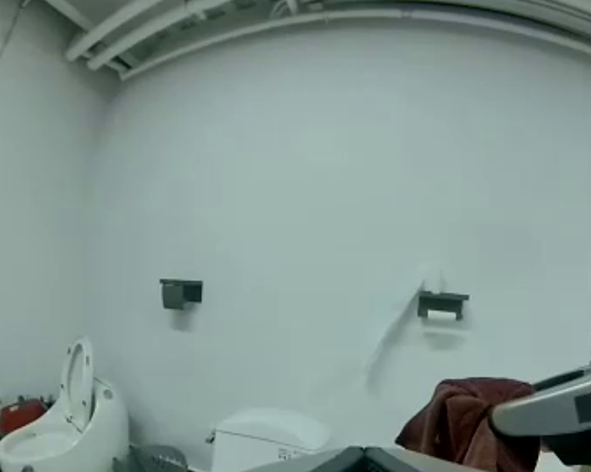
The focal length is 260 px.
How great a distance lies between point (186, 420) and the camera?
114.0 centimetres

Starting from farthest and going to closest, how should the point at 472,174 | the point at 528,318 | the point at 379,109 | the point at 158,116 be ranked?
the point at 158,116
the point at 379,109
the point at 472,174
the point at 528,318

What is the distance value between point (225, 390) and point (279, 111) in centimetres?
132.8

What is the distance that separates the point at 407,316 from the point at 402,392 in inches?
11.94

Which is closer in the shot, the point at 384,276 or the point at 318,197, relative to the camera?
the point at 384,276

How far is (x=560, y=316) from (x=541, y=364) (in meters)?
0.209

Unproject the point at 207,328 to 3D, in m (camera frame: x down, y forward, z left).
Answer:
(0.409, 1.192, 0.421)

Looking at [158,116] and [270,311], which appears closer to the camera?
[270,311]

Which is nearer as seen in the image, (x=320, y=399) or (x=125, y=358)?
(x=320, y=399)

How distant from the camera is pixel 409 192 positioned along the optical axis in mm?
1005

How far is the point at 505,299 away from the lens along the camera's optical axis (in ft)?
2.524

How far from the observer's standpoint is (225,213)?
1285 mm

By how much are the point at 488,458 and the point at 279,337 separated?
101.0 centimetres

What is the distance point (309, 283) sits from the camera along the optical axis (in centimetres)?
105.9

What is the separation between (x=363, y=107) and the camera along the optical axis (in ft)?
3.839

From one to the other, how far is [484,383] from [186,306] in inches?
52.01

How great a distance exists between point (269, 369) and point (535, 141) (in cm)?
152.2

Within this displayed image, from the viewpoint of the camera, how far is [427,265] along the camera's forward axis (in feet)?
2.985

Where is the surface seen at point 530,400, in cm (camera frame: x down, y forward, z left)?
(9.7, 10.2, -14.8)

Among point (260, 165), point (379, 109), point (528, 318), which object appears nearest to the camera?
point (528, 318)

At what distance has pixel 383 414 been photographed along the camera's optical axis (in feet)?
2.706

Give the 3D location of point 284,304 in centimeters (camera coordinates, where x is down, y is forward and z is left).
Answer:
(27.6, 107.8, 4.9)

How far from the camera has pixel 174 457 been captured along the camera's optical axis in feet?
3.238
